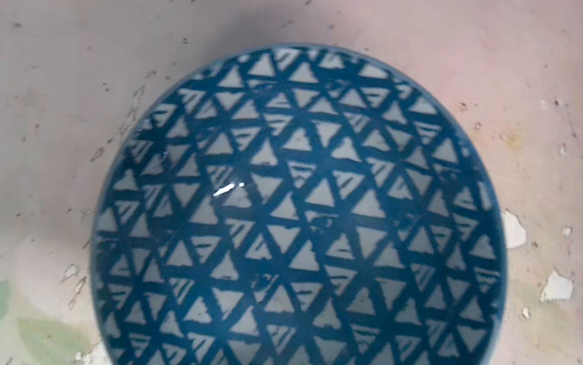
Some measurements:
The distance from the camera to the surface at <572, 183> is 23.5 cm.
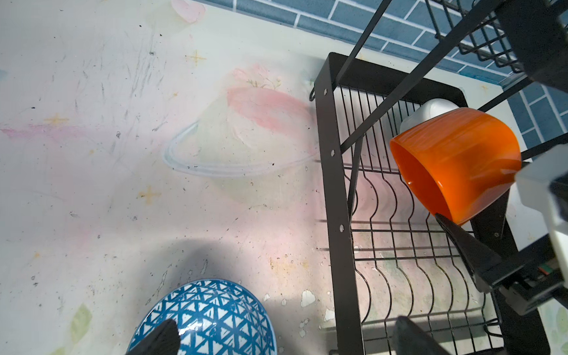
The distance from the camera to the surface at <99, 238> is 23.6 cm.
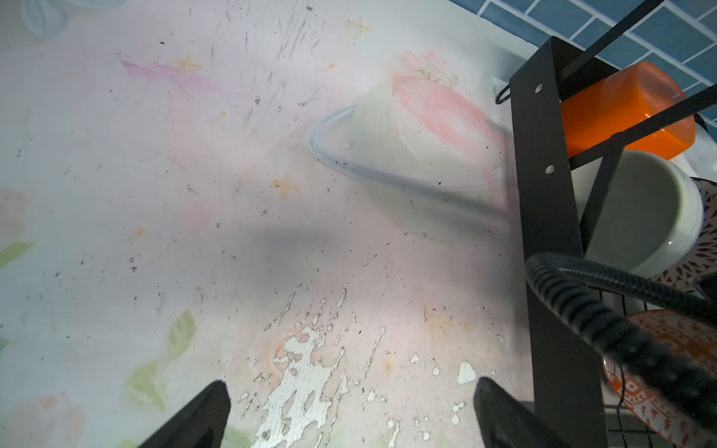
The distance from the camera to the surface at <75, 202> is 18.1 cm.
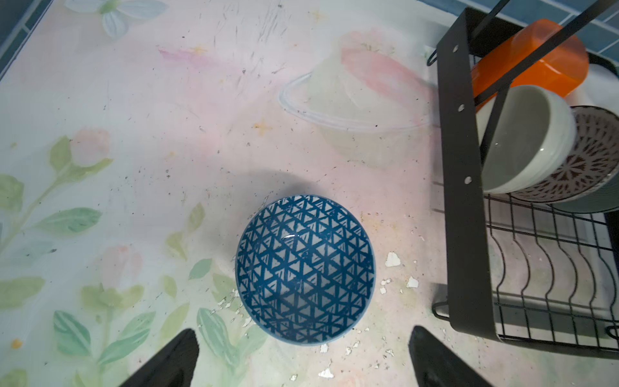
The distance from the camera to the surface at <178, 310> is 22.0 cm.
